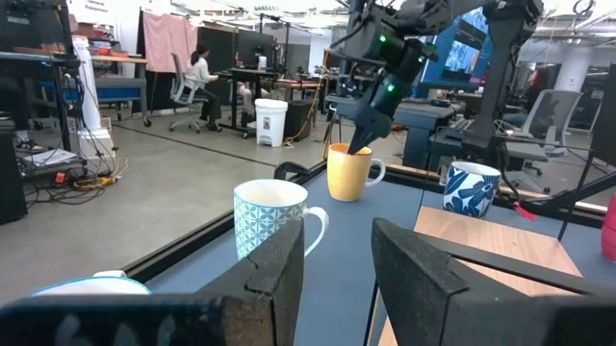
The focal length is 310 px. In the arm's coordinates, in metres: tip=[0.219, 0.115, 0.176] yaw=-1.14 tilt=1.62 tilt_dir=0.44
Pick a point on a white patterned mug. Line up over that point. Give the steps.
White patterned mug: at (257, 208)
Going straight down, the gripper lands: below the picture
Gap right in the picture: about -0.059 m
Gap up in the picture: about 0.189 m
Picture right, in the arm's axes = (cos(yaw), sin(yaw)) = (cos(-1.14), sin(-1.14)) = (0.418, -0.909)
Picture up, in the arm's axes = (-sin(yaw), cos(yaw)) = (0.909, 0.418)
Move = gap right * picture right + gap up * picture up = -0.059 * (0.418, -0.909) + 0.189 * (0.909, 0.418) = (0.147, 0.133) m
Goal = tip + move = (0.219, 0.115) + (0.147, 0.133) = (0.366, 0.248) m
Length of the move = sqrt(0.147^2 + 0.133^2) = 0.198 m
Lined up to begin with (within 0.02 m)? 0.198 >= 0.02, so no
